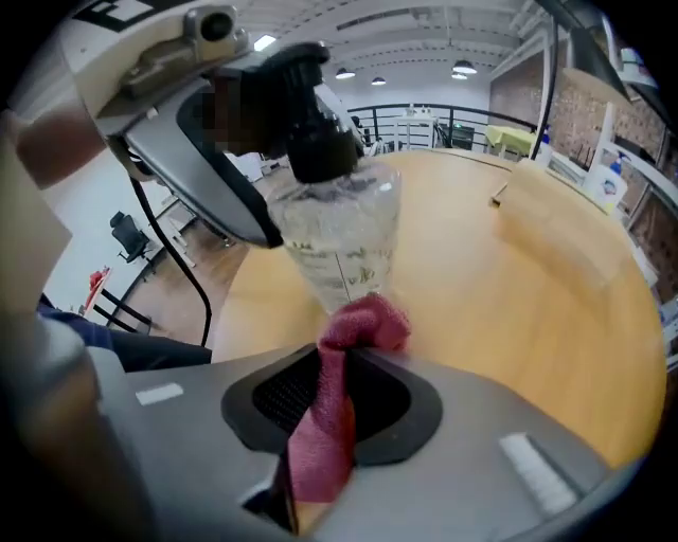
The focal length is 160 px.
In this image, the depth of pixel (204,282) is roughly 146 centimetres.
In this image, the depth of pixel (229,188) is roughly 6 centimetres.
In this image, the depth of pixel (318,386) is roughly 7 centimetres.
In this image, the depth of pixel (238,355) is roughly 13 centimetres.
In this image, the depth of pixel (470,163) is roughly 31 centimetres.
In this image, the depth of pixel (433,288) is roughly 14 centimetres.
